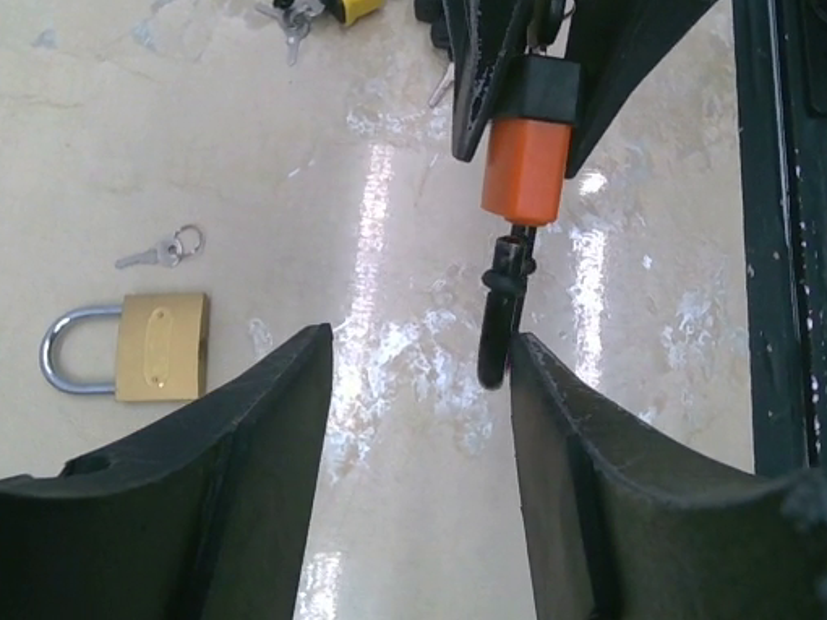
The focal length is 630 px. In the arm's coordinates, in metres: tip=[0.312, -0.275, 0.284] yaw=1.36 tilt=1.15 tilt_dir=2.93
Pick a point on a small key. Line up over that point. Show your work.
Small key: at (437, 94)
Where the gripper would land: (434, 404)
Gap right in the picture ≈ 0.001 m
Gap up in the picture ≈ 0.220 m
Picture right, in the arm's axes = (cos(yaw), sin(yaw)) = (cos(1.36), sin(1.36)) = (0.209, 0.978)
Picture up, in the arm's axes = (-sin(yaw), cos(yaw)) = (-0.978, 0.209)
Move = gap right * picture right + gap up * picture up = 0.001 * (0.209, 0.978) + 0.220 * (-0.978, 0.209) = (-0.215, 0.047) m
Goal = tip + move = (0.312, -0.275) + (-0.215, 0.047) = (0.097, -0.228) m
Length of the move = sqrt((-0.215)^2 + 0.047^2) = 0.220 m
Already lined up (within 0.02 m)? 0.220 >= 0.02, so no
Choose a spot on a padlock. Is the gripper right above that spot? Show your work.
Padlock: at (162, 327)
Where the gripper would land: (434, 404)
Gap right in the picture ≈ -0.169 m
Gap up in the picture ≈ 0.046 m
Picture right, in the arm's axes = (cos(yaw), sin(yaw)) = (cos(1.36), sin(1.36)) = (0.209, 0.978)
Picture up, in the arm's axes = (-sin(yaw), cos(yaw)) = (-0.978, 0.209)
Move = gap right * picture right + gap up * picture up = -0.169 * (0.209, 0.978) + 0.046 * (-0.978, 0.209) = (-0.080, -0.156) m
Goal = tip + move = (0.312, -0.275) + (-0.080, -0.156) = (0.232, -0.431) m
Length of the move = sqrt((-0.080)^2 + (-0.156)^2) = 0.175 m
Lined up (within 0.02 m)? 0.175 >= 0.02, so no
